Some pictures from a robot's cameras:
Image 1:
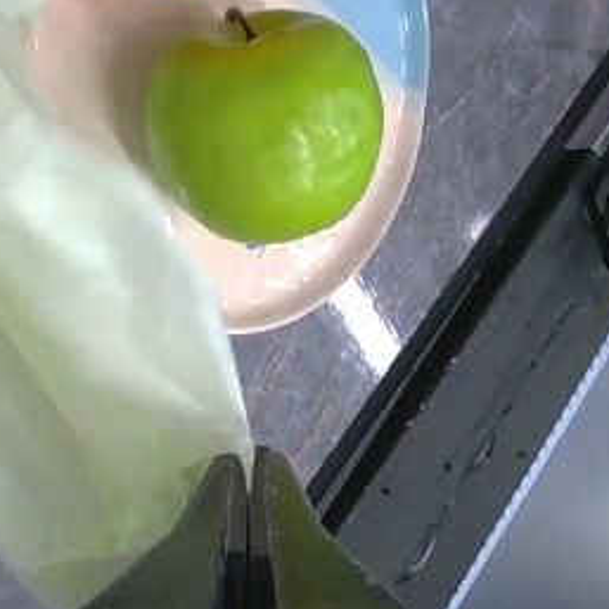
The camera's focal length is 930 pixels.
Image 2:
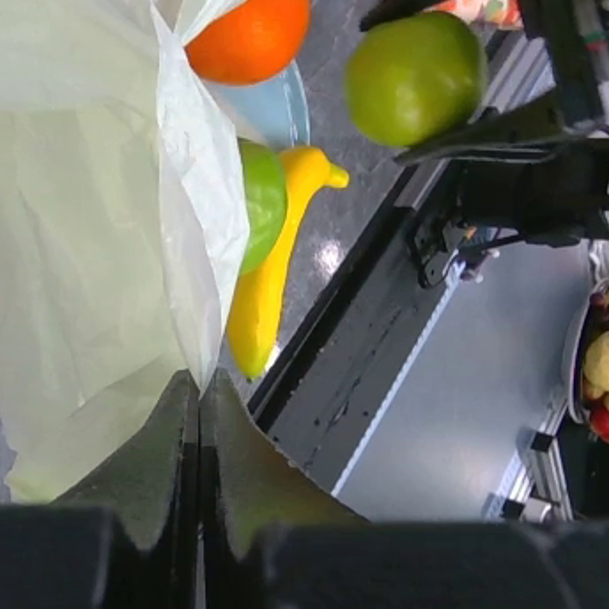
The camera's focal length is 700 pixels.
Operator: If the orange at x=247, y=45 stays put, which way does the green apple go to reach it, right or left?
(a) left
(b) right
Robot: a
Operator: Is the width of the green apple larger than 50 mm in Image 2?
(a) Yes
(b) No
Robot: a
